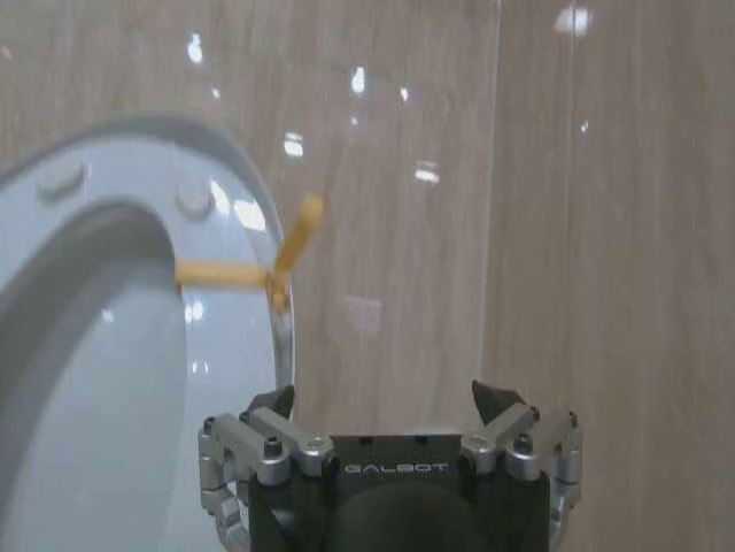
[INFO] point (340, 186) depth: 0.70 m
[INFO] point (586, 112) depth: 0.50 m
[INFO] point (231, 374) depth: 0.32 m
